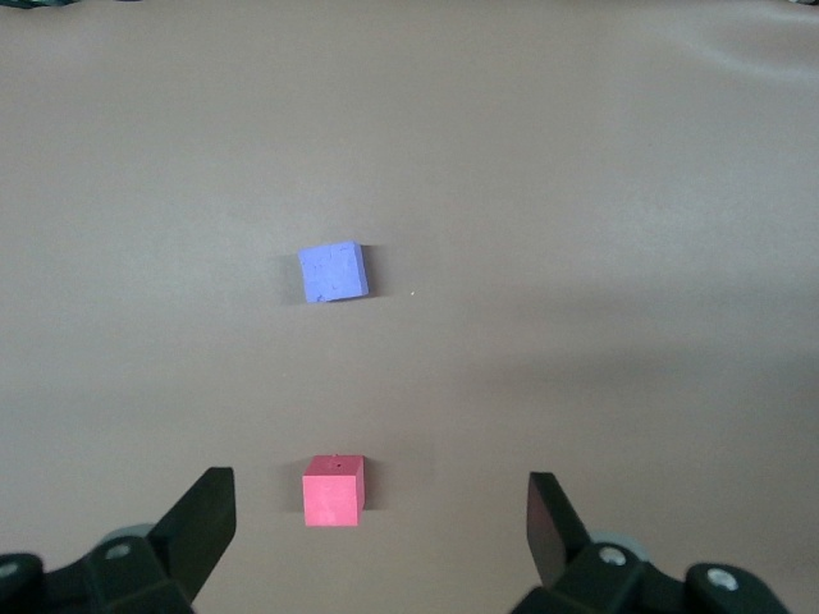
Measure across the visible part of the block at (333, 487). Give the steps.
Real size ≈ 7.8 cm
Endpoints: (333, 456), (333, 526)
Apparent size = 526 − 456 = 70 px
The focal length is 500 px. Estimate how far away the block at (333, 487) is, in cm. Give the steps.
Distance = focal length × real size / apparent size = 500 × 7.8 / 70 = 55.7 cm
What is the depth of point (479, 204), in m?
0.575
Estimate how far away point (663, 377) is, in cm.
58.6
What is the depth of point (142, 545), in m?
0.106
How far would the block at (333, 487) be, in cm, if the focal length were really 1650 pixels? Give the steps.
Distance = focal length × real size / apparent size = 1650 × 7.8 / 70 = 183.9 cm
